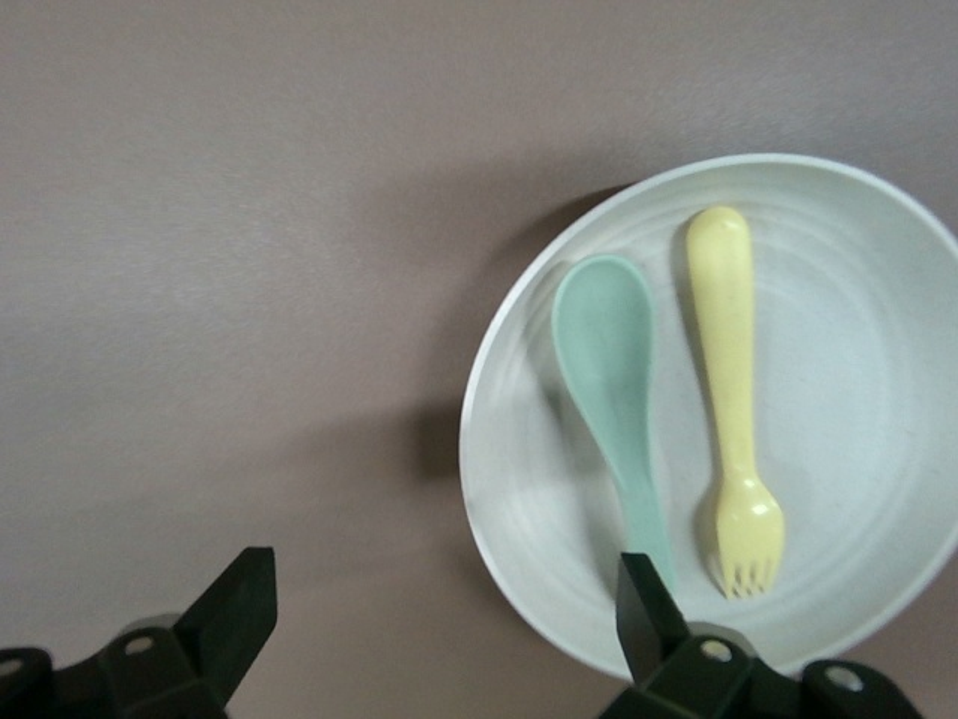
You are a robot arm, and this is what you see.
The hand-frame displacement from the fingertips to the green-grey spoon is 5.1 centimetres right, 8.0 centimetres up and 4.2 centimetres forward.
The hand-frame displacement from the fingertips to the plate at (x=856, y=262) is 15.0 centimetres right, 9.6 centimetres up and 6.0 centimetres forward.
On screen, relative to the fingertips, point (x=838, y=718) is lower.
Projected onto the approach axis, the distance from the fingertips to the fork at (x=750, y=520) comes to 6.3 centimetres.
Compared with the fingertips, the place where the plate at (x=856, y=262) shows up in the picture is higher.
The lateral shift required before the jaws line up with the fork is 11.5 centimetres right.
